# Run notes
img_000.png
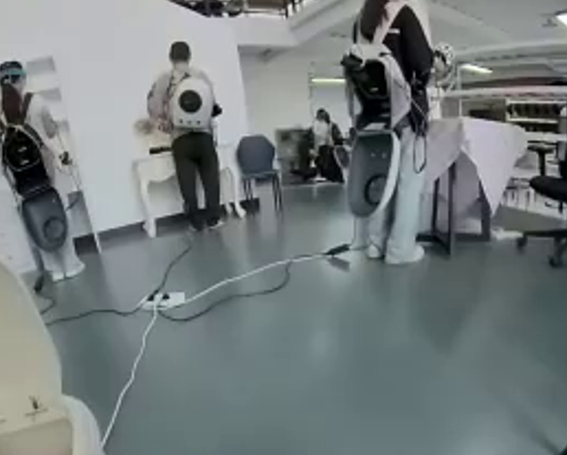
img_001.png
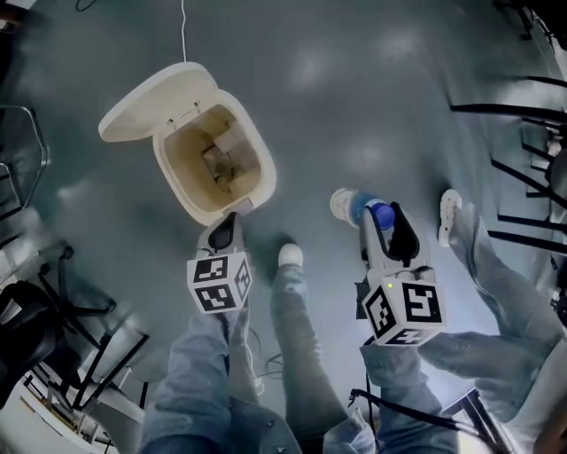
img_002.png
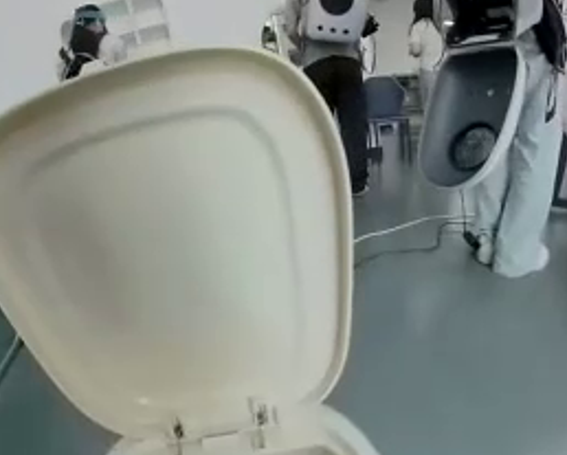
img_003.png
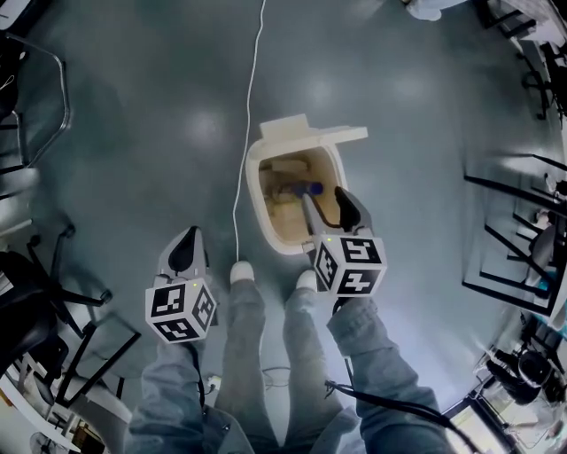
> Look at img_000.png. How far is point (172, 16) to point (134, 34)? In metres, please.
My estimate is 0.46m.
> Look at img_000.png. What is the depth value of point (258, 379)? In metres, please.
The depth is 0.94m.
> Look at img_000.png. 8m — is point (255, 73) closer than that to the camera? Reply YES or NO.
YES
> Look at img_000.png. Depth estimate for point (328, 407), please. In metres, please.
0.81m.
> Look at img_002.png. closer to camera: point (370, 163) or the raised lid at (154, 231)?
Closer: the raised lid at (154, 231)
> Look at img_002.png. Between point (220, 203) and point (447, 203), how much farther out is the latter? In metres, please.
About 1.73m further away.
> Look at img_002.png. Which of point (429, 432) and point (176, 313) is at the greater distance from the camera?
Point (429, 432) lies farther out.
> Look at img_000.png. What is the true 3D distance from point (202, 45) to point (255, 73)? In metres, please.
3.05m or so.
